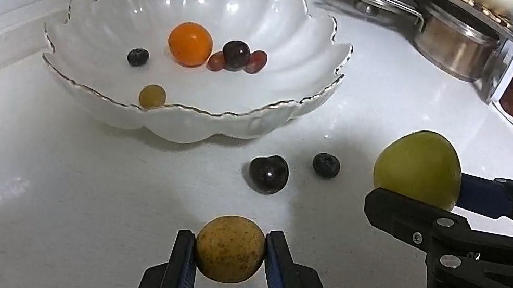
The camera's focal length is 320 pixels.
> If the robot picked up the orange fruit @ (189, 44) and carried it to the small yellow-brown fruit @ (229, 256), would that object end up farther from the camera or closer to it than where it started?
closer
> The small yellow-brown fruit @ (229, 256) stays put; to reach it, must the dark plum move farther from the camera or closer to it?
closer
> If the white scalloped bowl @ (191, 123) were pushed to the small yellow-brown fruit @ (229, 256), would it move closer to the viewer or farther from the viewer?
closer
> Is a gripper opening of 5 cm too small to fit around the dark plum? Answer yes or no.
no
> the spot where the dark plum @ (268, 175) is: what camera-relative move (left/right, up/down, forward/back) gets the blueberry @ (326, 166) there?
left by 4.9 cm, down by 0.6 cm, back by 2.3 cm
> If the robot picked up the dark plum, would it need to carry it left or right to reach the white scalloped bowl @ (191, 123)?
left
